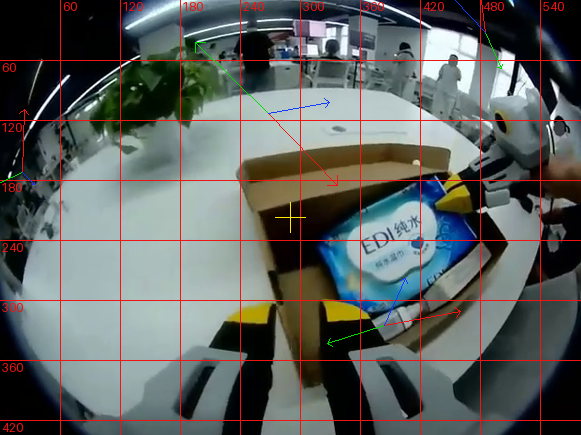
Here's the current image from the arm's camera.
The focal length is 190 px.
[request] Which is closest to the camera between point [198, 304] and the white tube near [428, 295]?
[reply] the white tube near [428, 295]
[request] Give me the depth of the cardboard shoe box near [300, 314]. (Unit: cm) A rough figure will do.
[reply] around 19 centimeters
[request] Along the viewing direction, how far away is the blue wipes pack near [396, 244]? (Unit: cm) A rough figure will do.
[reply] around 18 centimeters
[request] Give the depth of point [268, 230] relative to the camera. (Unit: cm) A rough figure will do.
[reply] around 20 centimeters
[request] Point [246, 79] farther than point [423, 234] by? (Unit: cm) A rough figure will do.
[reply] around 198 centimeters
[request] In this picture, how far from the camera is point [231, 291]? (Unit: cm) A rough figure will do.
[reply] around 22 centimeters
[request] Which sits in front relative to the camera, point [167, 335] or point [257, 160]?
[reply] point [167, 335]
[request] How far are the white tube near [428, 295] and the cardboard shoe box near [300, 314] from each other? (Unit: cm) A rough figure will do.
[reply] around 14 centimeters
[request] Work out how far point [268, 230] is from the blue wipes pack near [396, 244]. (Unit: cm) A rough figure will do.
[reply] around 13 centimeters
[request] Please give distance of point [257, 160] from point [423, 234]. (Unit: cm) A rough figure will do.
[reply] around 26 centimeters
